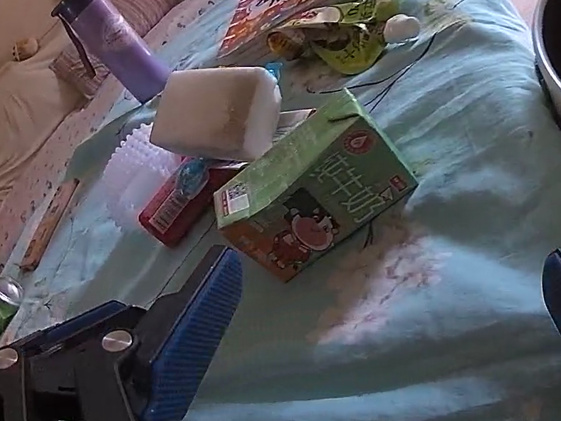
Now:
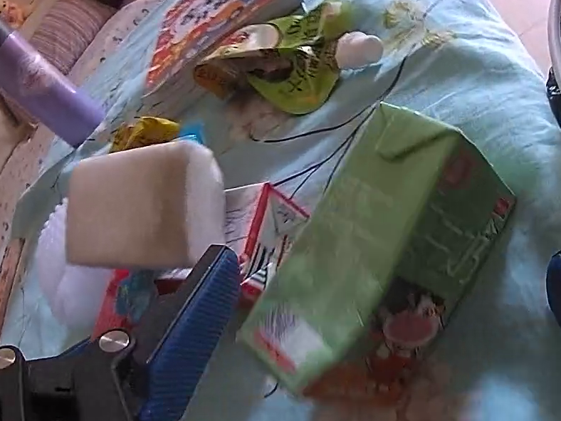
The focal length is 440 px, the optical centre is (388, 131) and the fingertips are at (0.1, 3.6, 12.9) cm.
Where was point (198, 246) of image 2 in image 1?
[251, 146]
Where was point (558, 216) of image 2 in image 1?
[520, 128]
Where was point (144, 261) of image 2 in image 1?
[210, 144]
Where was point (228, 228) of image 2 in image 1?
[278, 136]
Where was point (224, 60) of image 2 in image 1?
[295, 29]
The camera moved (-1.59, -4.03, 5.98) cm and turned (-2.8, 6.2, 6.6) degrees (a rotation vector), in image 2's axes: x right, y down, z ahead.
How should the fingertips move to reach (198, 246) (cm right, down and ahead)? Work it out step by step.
In image 1: (251, 146)
Lens distortion: too large to triangulate
Estimated depth ≈ 14.8 cm
Right of the camera ≈ -7.0 cm
Down from the camera ≈ 4.3 cm
Offset = (right, down, depth) - fingertips = (-7.0, 4.3, 14.8) - (0.1, 3.6, 12.9) = (-7.1, 0.7, 1.9) cm
If I closed now, would that point be between the fingertips? no
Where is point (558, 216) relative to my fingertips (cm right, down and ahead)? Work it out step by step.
In image 1: (520, 128)
Lens distortion: large, but it mostly cancels out here
Without the rotation = (520, 128) rotated by (2.8, -6.2, -6.6) degrees = (467, 95)
Disparity in y = 95 - 216 = -121 px
Pixels from centre = 95 - 131 = -36 px
Depth = (focal length · move down - pixels from centre · move ahead) / disparity = (440 · (-4.03) - (-36) · 5.98) / (-121) = (-1773.2 - (-215.28)) / (-121) = -1557.92 / (-121) = 12.9 cm
Right of the camera ≈ 5.3 cm
Down from the camera ≈ 2.7 cm
Offset = (right, down, depth) - fingertips = (5.3, 2.7, 12.9) - (0.1, 3.6, 12.9) = (5.2, -0.9, 0.0) cm
If I closed now, would that point be between the fingertips? no
